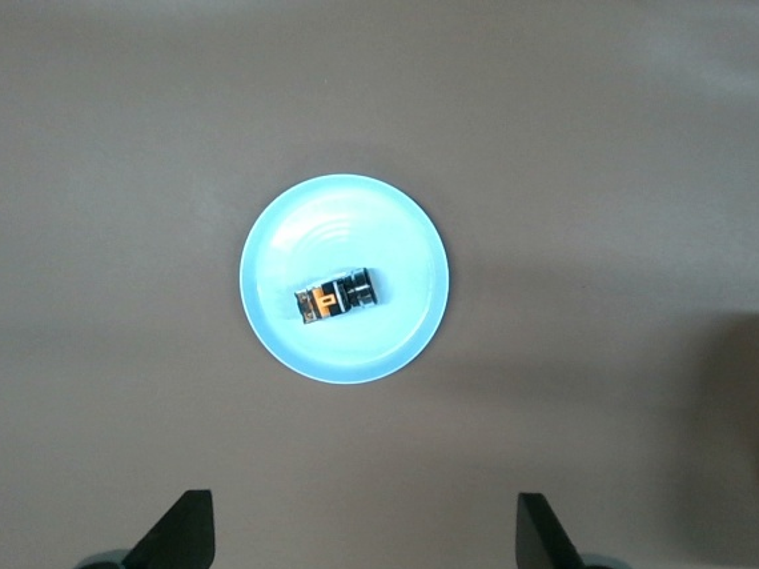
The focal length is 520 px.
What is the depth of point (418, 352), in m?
0.469
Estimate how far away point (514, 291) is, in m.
0.476
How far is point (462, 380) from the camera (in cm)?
49.0
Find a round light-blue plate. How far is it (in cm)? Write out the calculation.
Location: (334, 225)
Edges: (240, 279), (448, 279)
Span in pixels = 448 − 240 = 208 px
Physical span ≈ 18.5 cm
Distance = focal length × physical span ÷ span in pixels = 520 × 18.5 ÷ 208 = 46.2 cm
